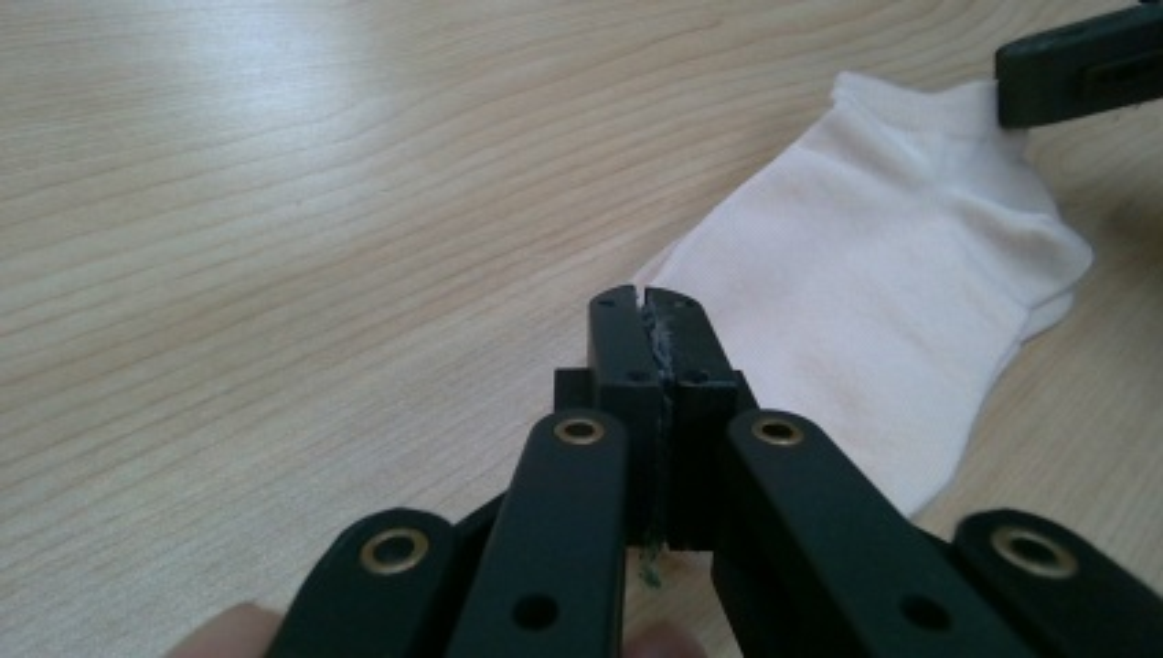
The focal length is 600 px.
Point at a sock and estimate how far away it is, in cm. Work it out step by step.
Position in the image: (879, 267)
Edges: (783, 153), (1003, 368)
Apparent size = sqrt((1003 - 783)^2 + (368 - 153)^2) = 308 px
True size: about 8.6 cm
Distance = focal length * true size / apparent size = 600 * 8.6 / 308 = 16.8 cm
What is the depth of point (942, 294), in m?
0.171
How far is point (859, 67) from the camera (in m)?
0.251
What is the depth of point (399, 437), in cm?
12.1
